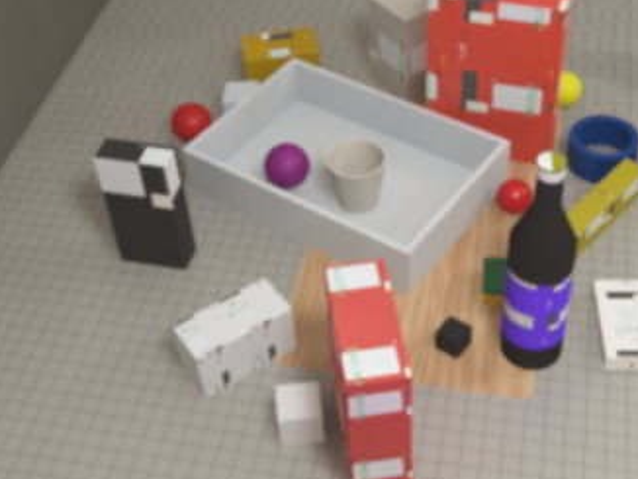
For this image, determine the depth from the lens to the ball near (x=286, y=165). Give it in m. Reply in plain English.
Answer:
Looks like 1.49 m.
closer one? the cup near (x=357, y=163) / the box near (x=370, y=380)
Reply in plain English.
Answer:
The box is closer to the camera.
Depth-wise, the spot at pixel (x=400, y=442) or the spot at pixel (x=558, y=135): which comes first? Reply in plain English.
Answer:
The spot at pixel (x=400, y=442) sits closer.
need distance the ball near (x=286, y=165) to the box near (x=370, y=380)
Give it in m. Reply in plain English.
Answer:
approx 0.53 m
